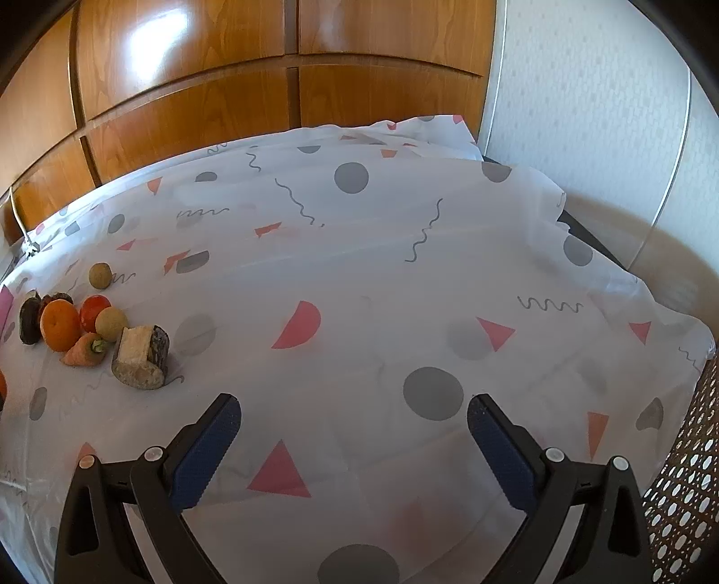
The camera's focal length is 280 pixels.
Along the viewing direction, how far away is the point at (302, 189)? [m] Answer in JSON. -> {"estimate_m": 0.240}
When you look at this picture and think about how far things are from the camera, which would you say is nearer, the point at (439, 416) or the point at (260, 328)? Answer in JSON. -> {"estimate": "point at (439, 416)"}
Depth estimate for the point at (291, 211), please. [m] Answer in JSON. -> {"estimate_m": 0.244}
